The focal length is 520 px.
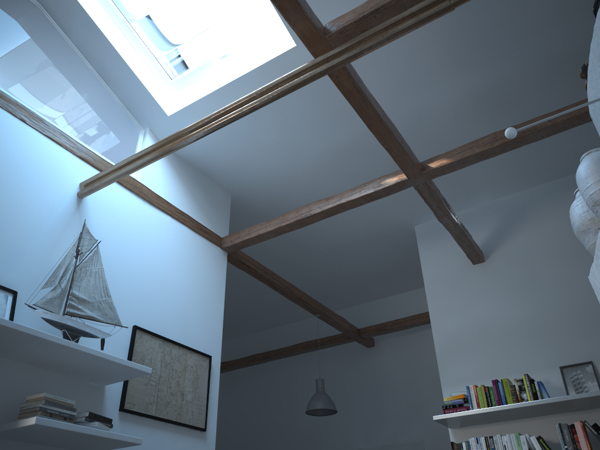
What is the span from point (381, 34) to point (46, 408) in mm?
2840

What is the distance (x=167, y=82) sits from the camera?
4.94 metres

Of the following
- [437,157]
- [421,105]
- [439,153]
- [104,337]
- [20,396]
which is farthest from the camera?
[439,153]

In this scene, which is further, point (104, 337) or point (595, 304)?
point (595, 304)

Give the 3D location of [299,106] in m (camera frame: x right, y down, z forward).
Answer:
(0.00, -1.08, 4.74)

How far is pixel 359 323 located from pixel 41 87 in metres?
5.77

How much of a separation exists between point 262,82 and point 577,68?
8.84ft

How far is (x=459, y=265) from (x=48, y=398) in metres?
4.41

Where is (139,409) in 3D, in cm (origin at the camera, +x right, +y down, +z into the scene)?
(-119, 137, 385)

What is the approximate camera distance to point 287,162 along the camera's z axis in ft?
17.7

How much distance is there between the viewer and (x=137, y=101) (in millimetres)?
4845

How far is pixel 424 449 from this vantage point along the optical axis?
22.5 ft

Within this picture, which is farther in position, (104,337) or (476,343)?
(476,343)

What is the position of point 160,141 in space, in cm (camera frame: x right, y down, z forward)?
(-98, -59, 367)

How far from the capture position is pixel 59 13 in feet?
14.5

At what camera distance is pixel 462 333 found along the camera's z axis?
5535mm

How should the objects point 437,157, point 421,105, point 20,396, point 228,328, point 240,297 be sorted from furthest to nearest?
point 228,328, point 240,297, point 421,105, point 437,157, point 20,396

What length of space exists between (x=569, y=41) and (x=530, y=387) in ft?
9.70

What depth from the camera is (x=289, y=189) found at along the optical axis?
5794 millimetres

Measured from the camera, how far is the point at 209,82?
4.75 m

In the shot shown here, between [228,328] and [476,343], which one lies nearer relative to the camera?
[476,343]

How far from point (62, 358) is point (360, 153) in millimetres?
3347

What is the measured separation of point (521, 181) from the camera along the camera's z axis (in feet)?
18.9
